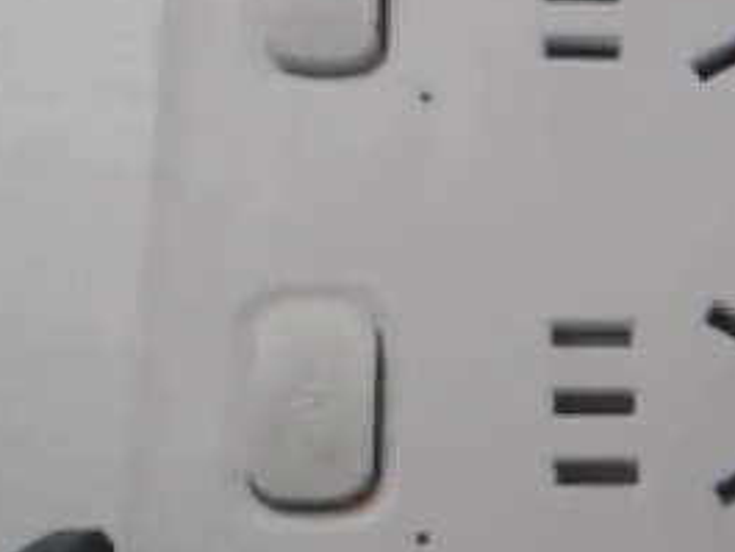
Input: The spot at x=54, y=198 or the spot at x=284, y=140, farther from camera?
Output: the spot at x=54, y=198
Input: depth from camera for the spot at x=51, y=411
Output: 15.5cm
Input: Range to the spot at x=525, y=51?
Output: 13.6cm
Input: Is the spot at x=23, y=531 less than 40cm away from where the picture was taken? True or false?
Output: true
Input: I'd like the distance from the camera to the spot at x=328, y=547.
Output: 12.0cm
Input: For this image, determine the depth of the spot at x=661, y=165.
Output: 13.1cm
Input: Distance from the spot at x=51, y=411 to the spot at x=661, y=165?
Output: 7.2cm
